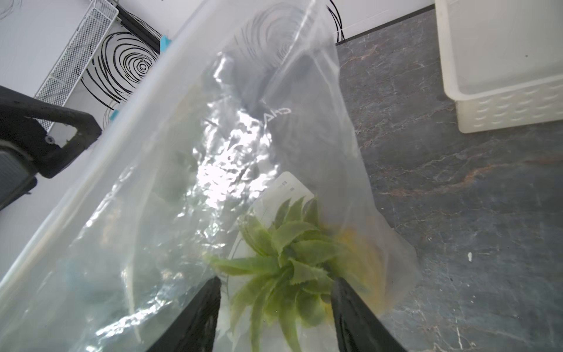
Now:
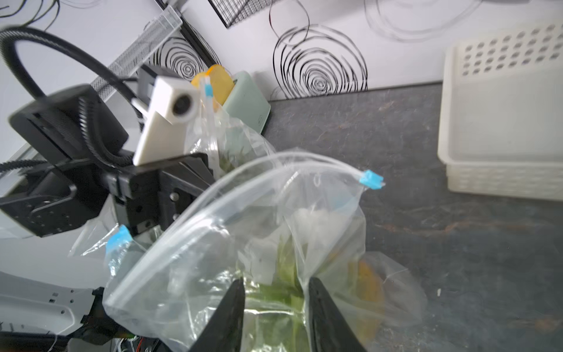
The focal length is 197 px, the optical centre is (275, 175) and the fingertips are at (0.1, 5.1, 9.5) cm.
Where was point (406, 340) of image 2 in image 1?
[440, 319]
